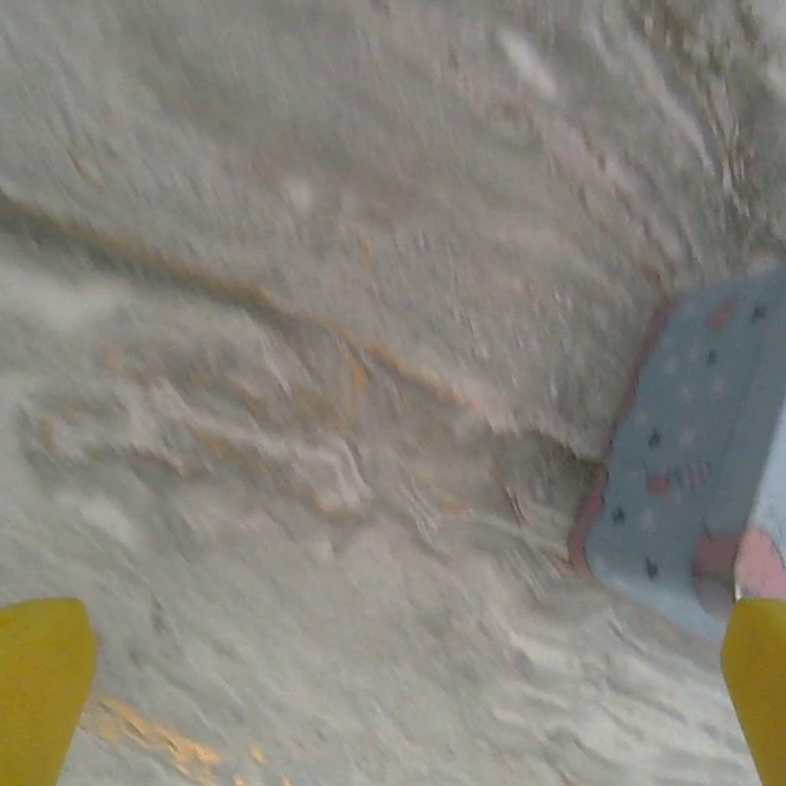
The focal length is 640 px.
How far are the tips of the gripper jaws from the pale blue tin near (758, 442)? 0.139 meters
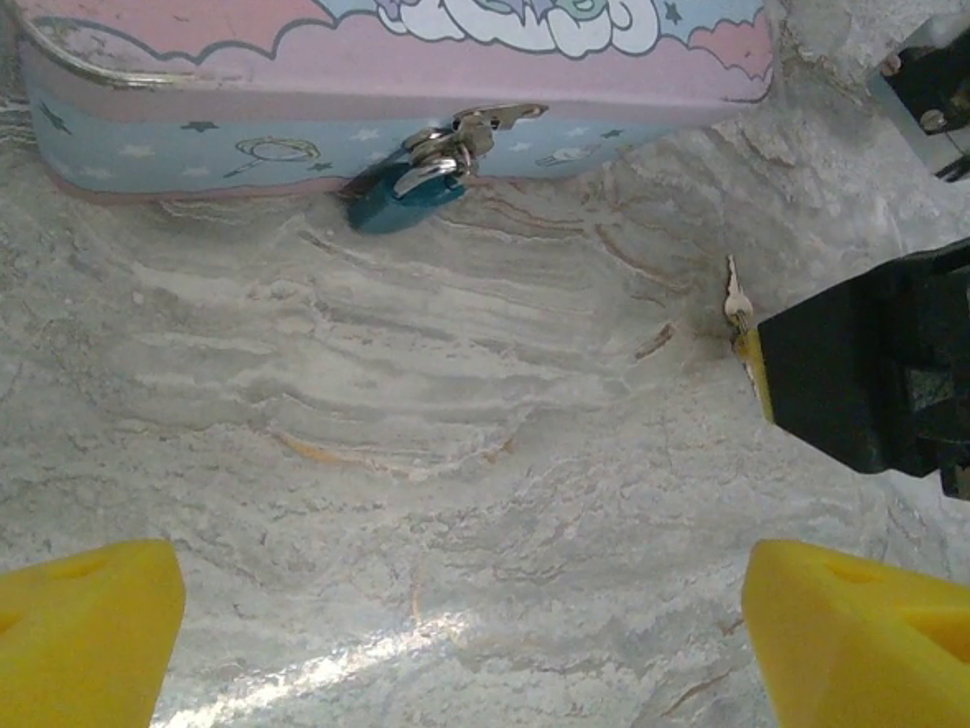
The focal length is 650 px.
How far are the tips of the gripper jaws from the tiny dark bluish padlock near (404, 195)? 0.099 meters
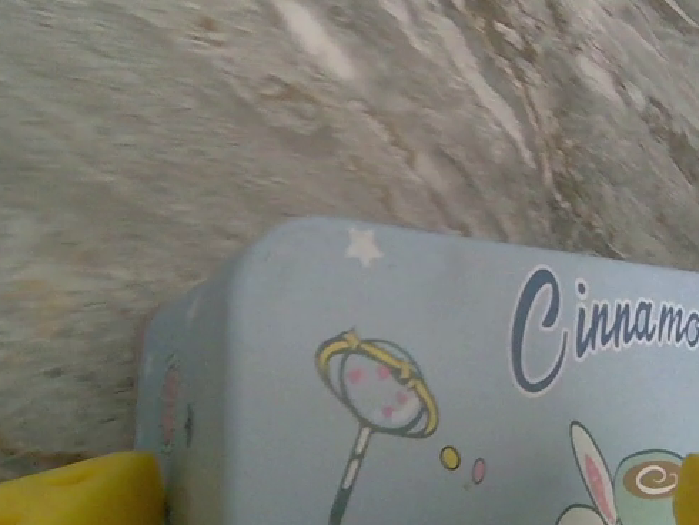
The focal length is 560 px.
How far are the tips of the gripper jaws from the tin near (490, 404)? 0.018 meters
